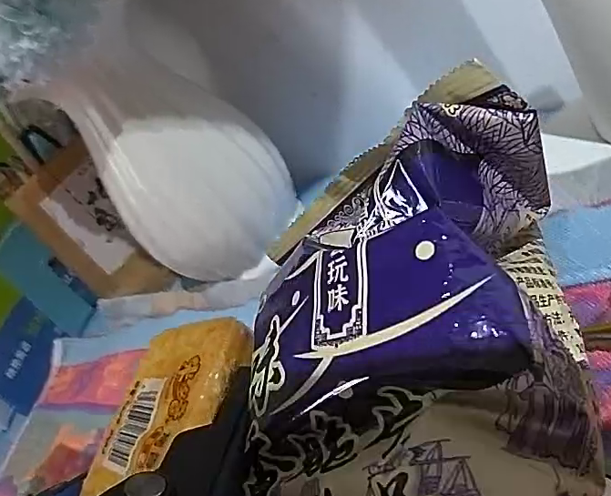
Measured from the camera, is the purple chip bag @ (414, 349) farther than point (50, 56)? no
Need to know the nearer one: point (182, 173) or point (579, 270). Point (579, 270), it seems.
